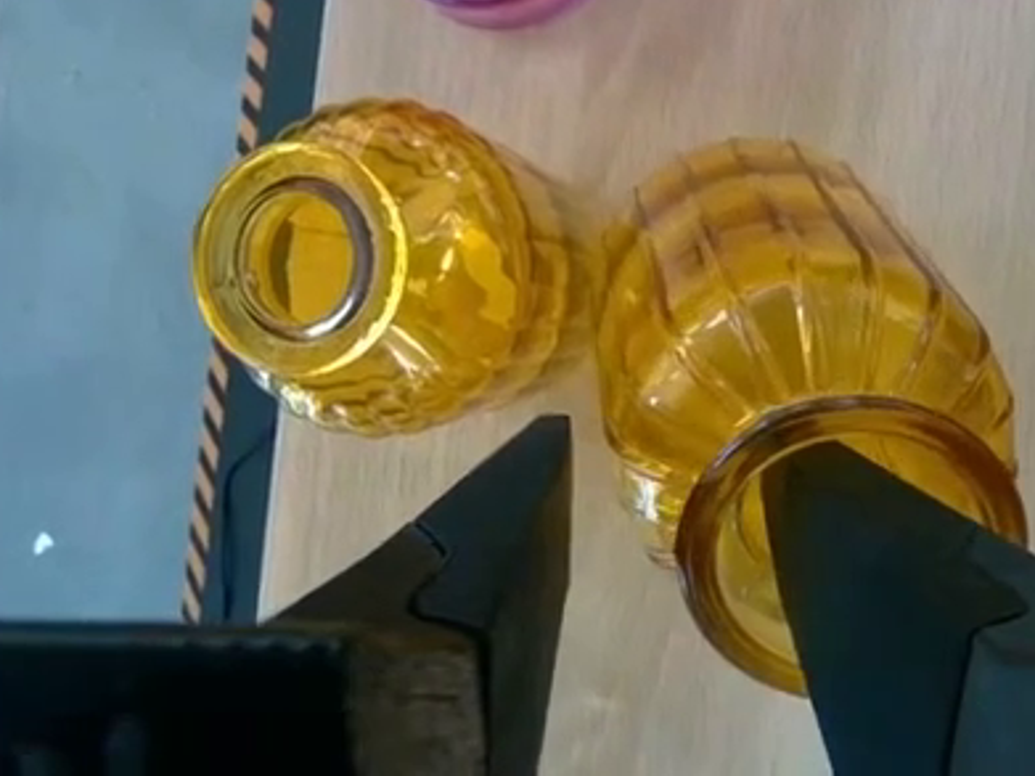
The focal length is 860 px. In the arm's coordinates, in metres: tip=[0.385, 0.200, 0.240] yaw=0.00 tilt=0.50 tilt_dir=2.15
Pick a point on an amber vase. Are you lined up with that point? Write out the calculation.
Amber vase: at (803, 430)
Spot straight below the gripper: (680, 456)
Offset right in the image ≈ 0.016 m
Offset up in the image ≈ 0.004 m
Image right, in the arm's axes = (cos(yaw), sin(yaw)) = (cos(0.00), sin(0.00)) = (1.000, 0.000)
Image up, in the arm's axes = (-sin(yaw), cos(yaw)) = (0.000, 1.000)
Move = offset right × image right + offset up × image up = 0.016 × (1.000, 0.000) + 0.004 × (0.000, 1.000) = (0.016, 0.004) m
Target = tip + move = (0.385, 0.200) + (0.016, 0.004) = (0.401, 0.204) m
Distance to move = √(0.016² + 0.004²) = 0.016 m
Lined up (within 0.02 m)? 0.016 < 0.02, so yes
